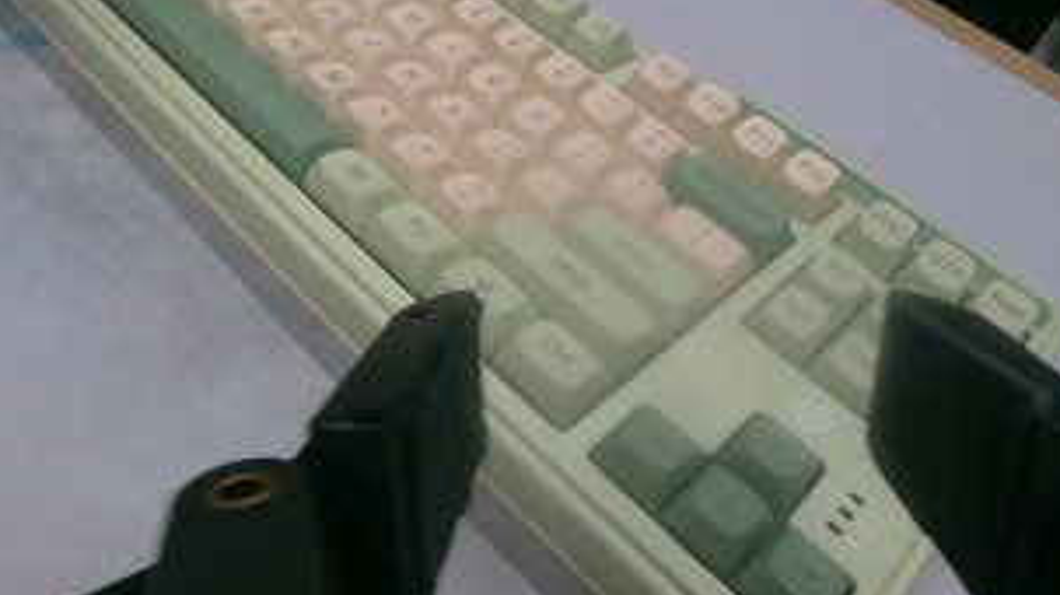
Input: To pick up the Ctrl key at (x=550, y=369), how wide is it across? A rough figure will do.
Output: I'd put it at 0.02 m.
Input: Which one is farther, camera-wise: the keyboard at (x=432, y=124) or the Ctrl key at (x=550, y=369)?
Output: The keyboard.
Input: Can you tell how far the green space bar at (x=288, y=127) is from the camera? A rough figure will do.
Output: Its depth is about 0.19 m.
